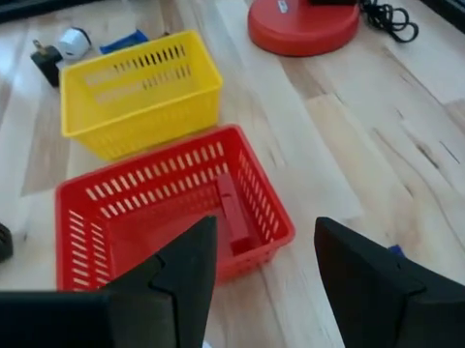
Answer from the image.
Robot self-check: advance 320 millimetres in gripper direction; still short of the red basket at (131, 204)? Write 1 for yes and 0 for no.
0

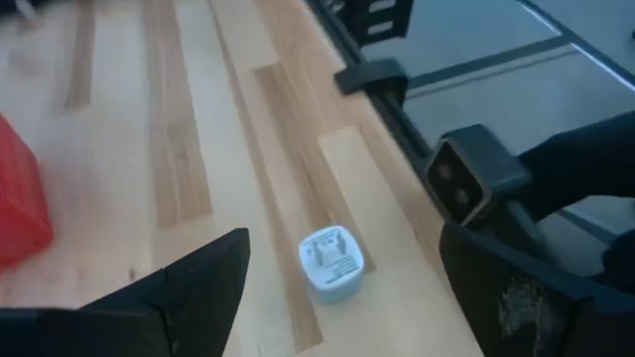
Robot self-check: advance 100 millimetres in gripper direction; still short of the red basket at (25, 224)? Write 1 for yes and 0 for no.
0

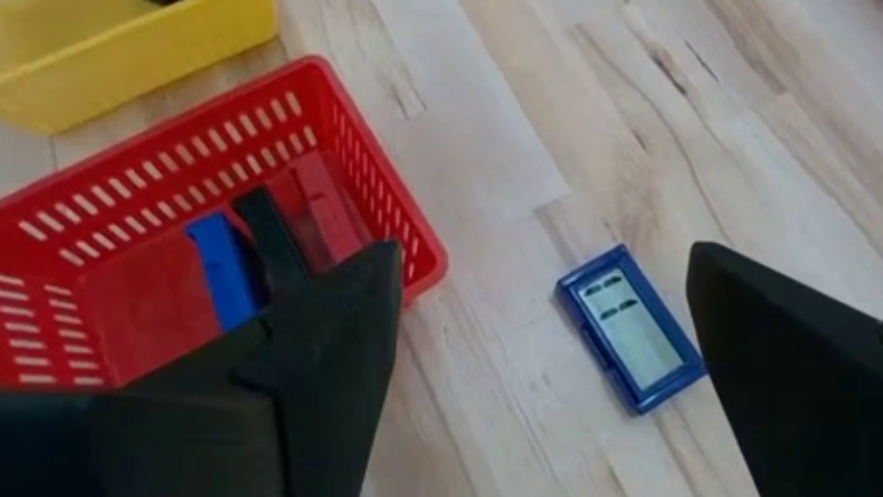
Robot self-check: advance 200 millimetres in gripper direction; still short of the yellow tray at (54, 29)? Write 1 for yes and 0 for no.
1

